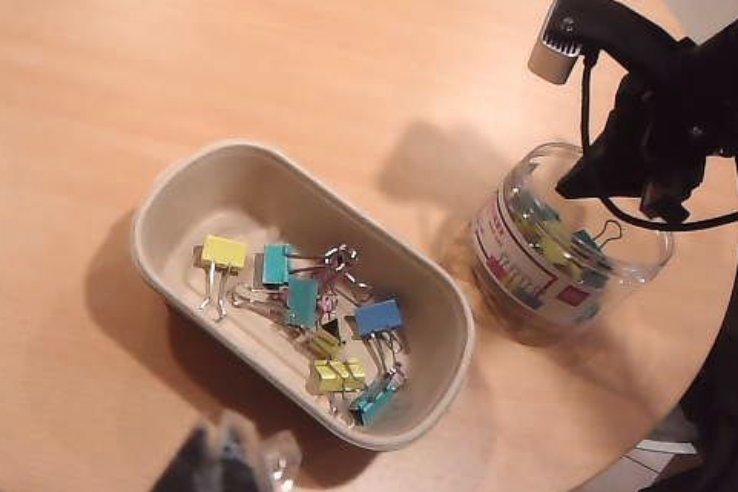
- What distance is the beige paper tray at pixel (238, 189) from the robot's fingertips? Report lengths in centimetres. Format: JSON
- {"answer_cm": 32.7}
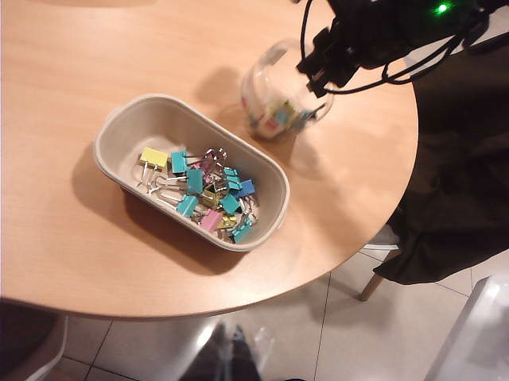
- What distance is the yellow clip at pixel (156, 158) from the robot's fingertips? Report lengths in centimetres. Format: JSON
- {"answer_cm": 30.8}
